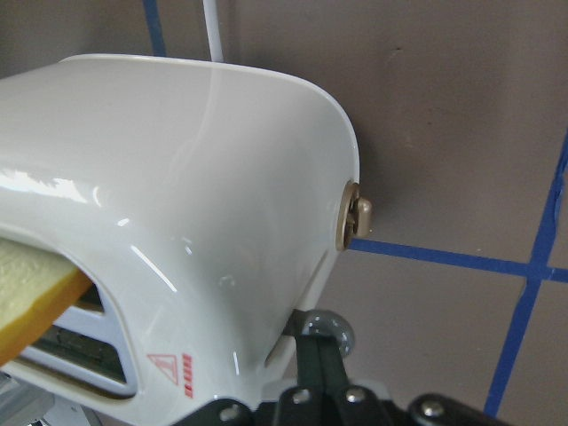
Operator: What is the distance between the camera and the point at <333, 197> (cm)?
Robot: 20.1 cm
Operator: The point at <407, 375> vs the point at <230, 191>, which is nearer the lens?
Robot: The point at <230, 191>
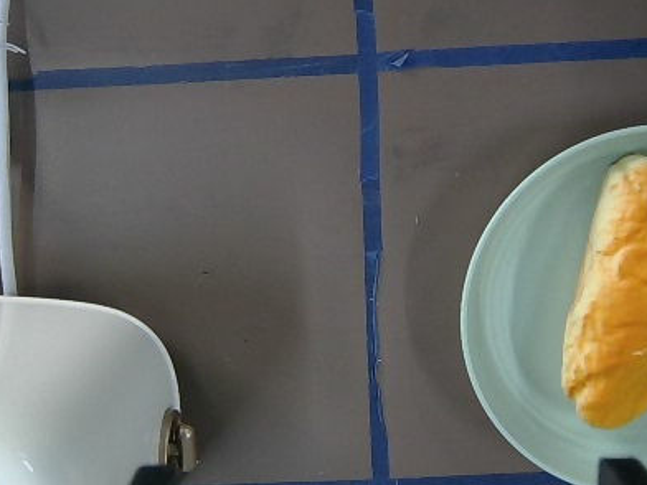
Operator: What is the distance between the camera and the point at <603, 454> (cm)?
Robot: 42.1 cm
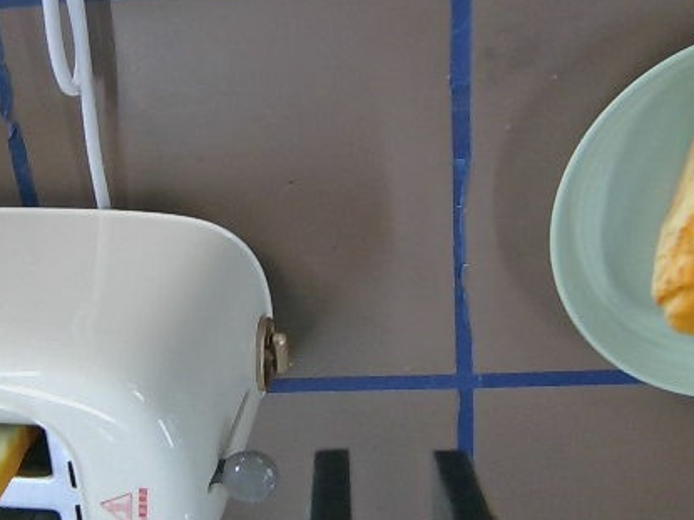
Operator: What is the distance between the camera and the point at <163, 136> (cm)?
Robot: 41.6 cm
